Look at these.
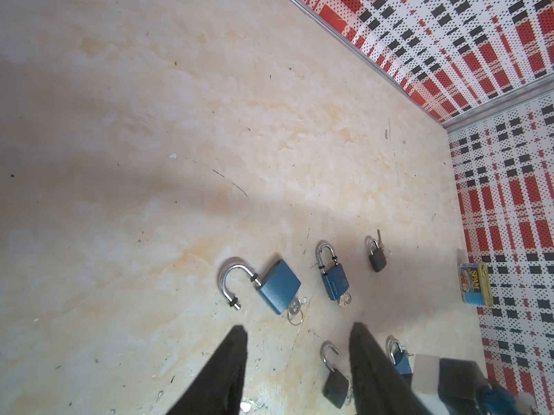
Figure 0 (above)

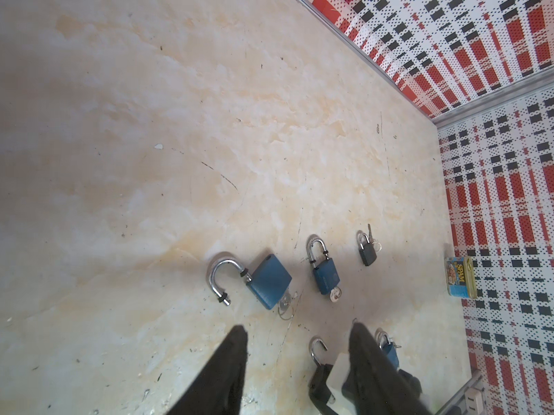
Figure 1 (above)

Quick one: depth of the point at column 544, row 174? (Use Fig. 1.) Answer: about 21.9 inches
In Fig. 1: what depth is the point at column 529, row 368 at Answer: about 21.4 inches
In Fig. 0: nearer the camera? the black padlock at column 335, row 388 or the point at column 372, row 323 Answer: the black padlock at column 335, row 388
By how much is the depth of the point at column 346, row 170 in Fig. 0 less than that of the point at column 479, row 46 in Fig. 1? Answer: 4.8 inches
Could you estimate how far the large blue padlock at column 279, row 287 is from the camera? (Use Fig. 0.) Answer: about 10.6 inches
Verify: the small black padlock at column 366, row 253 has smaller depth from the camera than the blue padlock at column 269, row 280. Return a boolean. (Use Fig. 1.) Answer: false
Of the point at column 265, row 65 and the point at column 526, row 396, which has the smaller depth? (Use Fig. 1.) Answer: the point at column 265, row 65
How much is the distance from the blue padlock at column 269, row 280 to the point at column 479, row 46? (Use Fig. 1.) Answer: about 28.2 inches
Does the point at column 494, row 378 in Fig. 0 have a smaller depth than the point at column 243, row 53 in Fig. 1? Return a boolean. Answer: false
